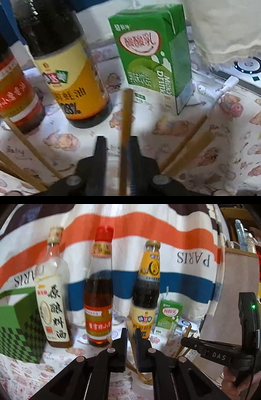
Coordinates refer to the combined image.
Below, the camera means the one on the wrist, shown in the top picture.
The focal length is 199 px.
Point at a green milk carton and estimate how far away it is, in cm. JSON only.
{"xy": [154, 56], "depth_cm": 18.0}
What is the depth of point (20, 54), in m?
0.242
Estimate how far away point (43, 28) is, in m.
0.160
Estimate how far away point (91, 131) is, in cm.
22.1
